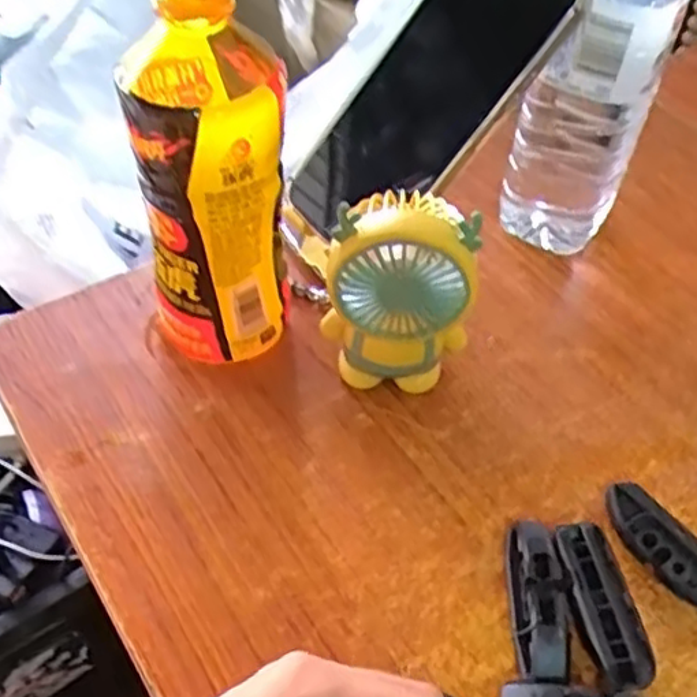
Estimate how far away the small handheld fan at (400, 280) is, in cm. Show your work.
Edge pixels: (404, 191), (404, 392)
Real size ≈ 9.6 cm
Size in the image = 392 - 191 = 201 px
Focal length ≈ 790 px
Distance from the camera = focal length · real size / size in the image = 790 · 9.6 / 201 = 37.7 cm
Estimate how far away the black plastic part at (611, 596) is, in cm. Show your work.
Edge pixels: (566, 524), (637, 690)
Real size ≈ 7.6 cm
Size in the image = √((637 - 566)² + (690 - 524)²) = 181 px
Distance from the camera = focal length · real size / size in the image = 790 · 7.6 / 181 = 33.2 cm
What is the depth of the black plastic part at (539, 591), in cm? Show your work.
Edge pixels: (530, 520), (548, 683)
Real size ≈ 6.9 cm
Size in the image = √((548 - 530)² + (683 - 520)²) = 164 px
Distance from the camera = focal length · real size / size in the image = 790 · 6.9 / 164 = 33.2 cm
